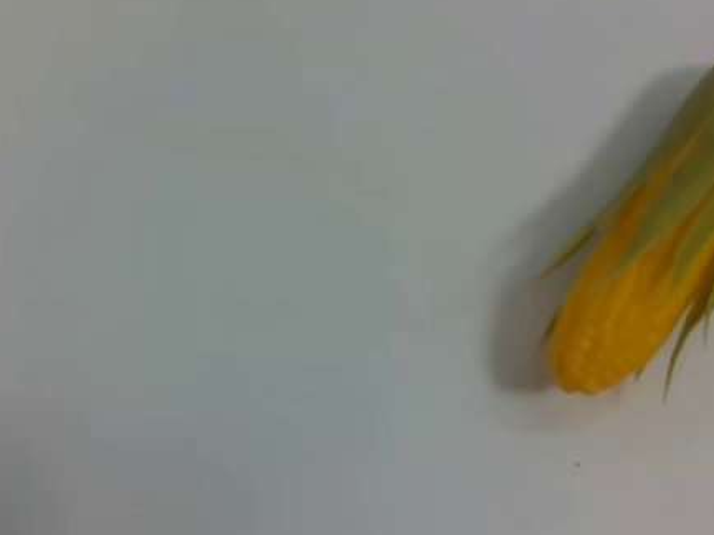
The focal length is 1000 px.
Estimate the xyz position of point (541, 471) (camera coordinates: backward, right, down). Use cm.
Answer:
(-38.5, 7.0, 7.7)

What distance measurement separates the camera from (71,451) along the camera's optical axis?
14.39 inches

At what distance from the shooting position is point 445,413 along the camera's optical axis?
1.284 feet

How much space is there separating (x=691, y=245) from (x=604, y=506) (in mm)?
103

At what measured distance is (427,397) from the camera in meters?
0.394

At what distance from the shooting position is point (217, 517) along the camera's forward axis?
0.360 meters

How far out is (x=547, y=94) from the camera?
464 mm

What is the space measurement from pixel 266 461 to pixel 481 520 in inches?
3.22

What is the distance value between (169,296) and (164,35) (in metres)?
0.129

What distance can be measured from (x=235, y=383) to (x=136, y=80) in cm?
14.9

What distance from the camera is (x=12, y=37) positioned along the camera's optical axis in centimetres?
44.4

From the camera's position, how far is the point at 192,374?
0.387 metres

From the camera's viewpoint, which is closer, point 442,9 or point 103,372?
point 103,372

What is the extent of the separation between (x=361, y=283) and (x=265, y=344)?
1.92 inches

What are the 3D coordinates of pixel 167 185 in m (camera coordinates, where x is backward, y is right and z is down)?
(-0.424, -0.081, -0.035)

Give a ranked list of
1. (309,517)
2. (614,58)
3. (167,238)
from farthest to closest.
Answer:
(614,58)
(167,238)
(309,517)

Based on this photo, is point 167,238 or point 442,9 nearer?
point 167,238

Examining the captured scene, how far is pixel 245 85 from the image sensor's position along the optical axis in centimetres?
44.8

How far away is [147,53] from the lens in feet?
1.471

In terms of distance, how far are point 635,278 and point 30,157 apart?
9.85 inches

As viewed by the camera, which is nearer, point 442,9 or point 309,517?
point 309,517

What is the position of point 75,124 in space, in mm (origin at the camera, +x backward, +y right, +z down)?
(-430, -122, -62)

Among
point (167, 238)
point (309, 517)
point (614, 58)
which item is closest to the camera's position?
point (309, 517)
